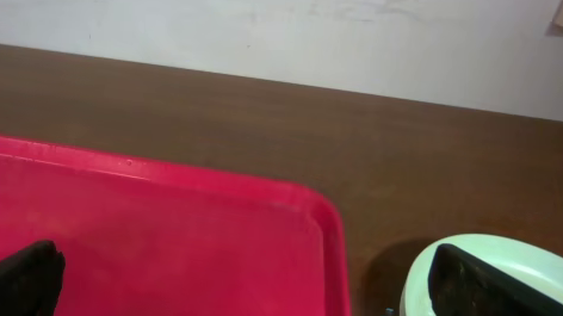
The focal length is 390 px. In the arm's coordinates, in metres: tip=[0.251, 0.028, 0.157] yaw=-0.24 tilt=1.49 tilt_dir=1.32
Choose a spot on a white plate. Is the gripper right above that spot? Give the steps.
White plate: pixel (537, 266)
Going straight down, the gripper lands: below the picture
Error right in the picture ≈ 0.230 m
Error up in the picture ≈ 0.130 m
Picture right, in the arm's axes = (cos(yaw), sin(yaw)) = (cos(-0.24), sin(-0.24)) = (0.971, -0.238)
Picture up, in the arm's axes = (-sin(yaw), cos(yaw)) = (0.238, 0.971)
Move = error right × picture right + error up × picture up = 0.230 × (0.971, -0.238) + 0.130 × (0.238, 0.971) = (0.254, 0.071) m
Goal = tip + move = (0.251, 0.028) + (0.254, 0.071) = (0.505, 0.099) m
Length of the move = √(0.254² + 0.071²) = 0.264 m
Lined up (within 0.02 m)? 0.264 ≥ 0.02, so no
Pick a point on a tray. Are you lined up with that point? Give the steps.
Tray: pixel (203, 248)
Going straight down, the gripper lands: below the picture
Error right in the picture ≈ -0.020 m
Error up in the picture ≈ 0.156 m
Picture right, in the arm's axes = (cos(yaw), sin(yaw)) = (cos(-0.24), sin(-0.24)) = (0.971, -0.238)
Picture up, in the arm's axes = (-sin(yaw), cos(yaw)) = (0.238, 0.971)
Move = error right × picture right + error up × picture up = -0.020 × (0.971, -0.238) + 0.156 × (0.238, 0.971) = (0.018, 0.156) m
Goal = tip + move = (0.251, 0.028) + (0.018, 0.156) = (0.269, 0.184) m
Length of the move = √(0.018² + 0.156²) = 0.157 m
Lined up (within 0.02 m)? 0.157 ≥ 0.02, so no
